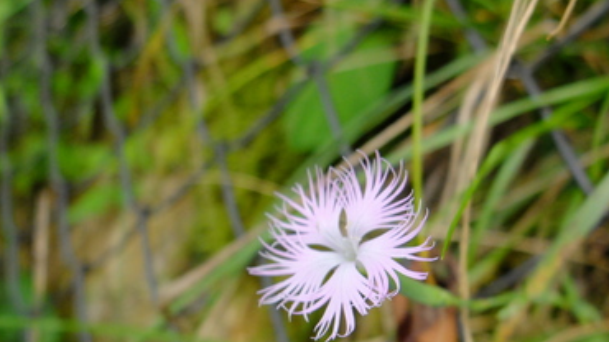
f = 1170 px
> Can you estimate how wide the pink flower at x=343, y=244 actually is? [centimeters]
Roughly 4.2 centimeters
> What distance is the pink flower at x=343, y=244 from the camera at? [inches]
Roughly 10.6 inches
